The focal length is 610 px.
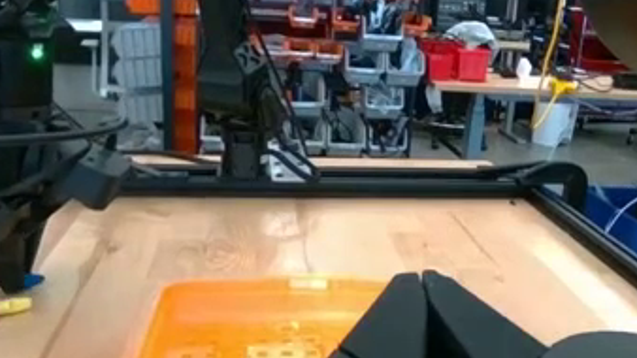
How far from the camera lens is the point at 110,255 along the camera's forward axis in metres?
0.571

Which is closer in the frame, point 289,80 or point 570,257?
point 570,257

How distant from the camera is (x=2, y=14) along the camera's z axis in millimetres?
409

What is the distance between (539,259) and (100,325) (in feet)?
1.326

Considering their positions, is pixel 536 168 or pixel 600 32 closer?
pixel 600 32

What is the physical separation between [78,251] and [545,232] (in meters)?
0.479

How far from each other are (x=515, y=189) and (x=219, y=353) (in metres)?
0.489

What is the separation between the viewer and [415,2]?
2248mm

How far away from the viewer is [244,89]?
0.688 metres

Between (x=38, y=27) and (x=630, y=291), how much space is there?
1.718 feet

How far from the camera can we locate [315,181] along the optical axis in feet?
2.462

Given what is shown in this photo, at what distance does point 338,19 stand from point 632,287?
1871 mm

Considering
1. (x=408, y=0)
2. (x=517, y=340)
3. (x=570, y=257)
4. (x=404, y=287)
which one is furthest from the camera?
(x=408, y=0)

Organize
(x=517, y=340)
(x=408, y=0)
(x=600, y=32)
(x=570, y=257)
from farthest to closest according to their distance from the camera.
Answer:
(x=408, y=0)
(x=570, y=257)
(x=600, y=32)
(x=517, y=340)

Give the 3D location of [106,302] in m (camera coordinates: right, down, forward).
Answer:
(-0.166, 0.098, 0.490)

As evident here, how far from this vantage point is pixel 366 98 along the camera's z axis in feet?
7.577

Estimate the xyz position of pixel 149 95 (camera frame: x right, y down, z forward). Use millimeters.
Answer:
(-732, -367, 2729)

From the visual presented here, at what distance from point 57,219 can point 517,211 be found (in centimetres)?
51.3

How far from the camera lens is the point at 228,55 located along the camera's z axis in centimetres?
67.7

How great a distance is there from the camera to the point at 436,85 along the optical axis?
2.351 metres

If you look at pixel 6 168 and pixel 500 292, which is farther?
pixel 500 292

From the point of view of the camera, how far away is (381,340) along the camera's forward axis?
76 mm

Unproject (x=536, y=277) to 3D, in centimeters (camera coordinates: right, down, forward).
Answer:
(20.3, 9.2, 55.2)
